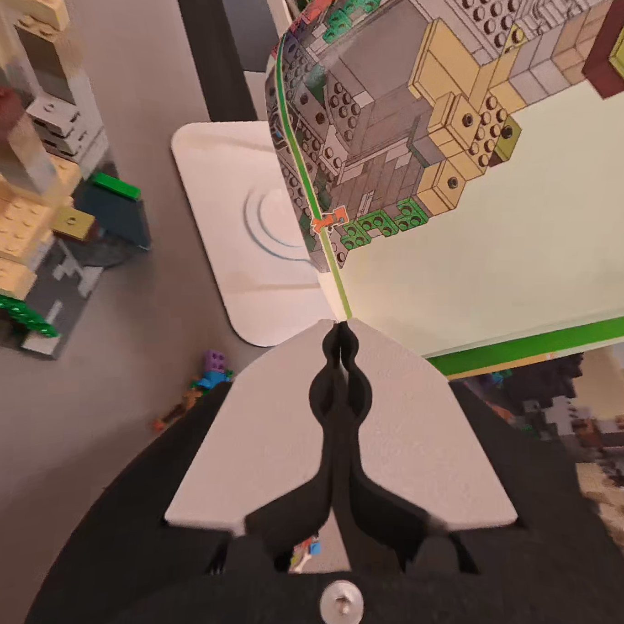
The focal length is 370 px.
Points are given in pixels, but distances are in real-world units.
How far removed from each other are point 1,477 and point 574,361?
1.163 ft

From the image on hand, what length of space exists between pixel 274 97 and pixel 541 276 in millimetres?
123

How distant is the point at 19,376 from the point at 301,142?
0.255 m

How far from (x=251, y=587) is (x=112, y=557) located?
2.5cm

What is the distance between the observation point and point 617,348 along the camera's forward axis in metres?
0.165

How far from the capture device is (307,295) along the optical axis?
343mm

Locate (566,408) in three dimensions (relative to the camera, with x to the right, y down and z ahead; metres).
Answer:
(0.145, 0.055, 0.192)

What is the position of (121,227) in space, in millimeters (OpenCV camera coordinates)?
(-139, -60, 297)

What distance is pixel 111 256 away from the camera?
306 mm

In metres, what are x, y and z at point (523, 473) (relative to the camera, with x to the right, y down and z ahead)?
(0.042, 0.032, 0.066)

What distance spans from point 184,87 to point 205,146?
2.78 inches

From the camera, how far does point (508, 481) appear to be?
0.211 feet

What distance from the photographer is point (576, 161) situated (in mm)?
110

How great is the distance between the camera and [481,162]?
12.3 cm

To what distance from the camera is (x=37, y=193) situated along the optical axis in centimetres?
20.8

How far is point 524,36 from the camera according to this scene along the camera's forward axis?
0.112 metres

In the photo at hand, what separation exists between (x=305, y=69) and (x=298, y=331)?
21.0 cm

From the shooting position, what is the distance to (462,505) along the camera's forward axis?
2.40 inches
